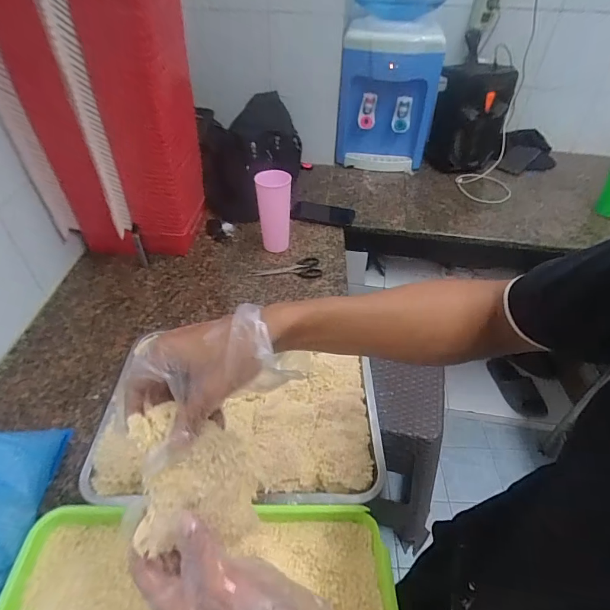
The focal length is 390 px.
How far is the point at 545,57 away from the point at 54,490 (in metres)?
1.517

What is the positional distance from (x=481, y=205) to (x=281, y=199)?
1.970ft

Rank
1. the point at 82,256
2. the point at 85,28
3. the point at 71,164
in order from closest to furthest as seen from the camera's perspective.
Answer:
1. the point at 85,28
2. the point at 71,164
3. the point at 82,256

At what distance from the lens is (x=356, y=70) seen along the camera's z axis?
3.395ft

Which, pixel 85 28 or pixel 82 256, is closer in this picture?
pixel 85 28

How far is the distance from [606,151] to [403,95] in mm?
762

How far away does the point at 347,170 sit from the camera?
123.2 cm

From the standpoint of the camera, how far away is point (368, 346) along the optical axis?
362 mm

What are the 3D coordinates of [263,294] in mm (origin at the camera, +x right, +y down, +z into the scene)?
(-87, -22, 817)

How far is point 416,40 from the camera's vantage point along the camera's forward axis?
3.243 feet

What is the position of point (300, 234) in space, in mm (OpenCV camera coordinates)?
(-11, -175, 967)

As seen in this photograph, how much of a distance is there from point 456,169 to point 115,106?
0.949 metres

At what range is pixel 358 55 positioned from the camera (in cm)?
100.7

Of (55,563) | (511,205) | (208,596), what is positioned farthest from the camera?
(511,205)

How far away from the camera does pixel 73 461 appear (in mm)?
552

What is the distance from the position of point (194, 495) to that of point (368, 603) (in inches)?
9.55

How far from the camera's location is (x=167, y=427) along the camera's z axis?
309 millimetres

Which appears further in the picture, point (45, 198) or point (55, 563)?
point (45, 198)

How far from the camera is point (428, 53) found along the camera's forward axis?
0.999 m

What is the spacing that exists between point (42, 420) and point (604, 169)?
1575 millimetres

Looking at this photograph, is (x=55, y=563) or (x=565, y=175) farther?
(x=565, y=175)

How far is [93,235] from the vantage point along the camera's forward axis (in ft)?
2.873

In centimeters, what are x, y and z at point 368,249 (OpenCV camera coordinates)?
(17.5, -15.4, 107.5)
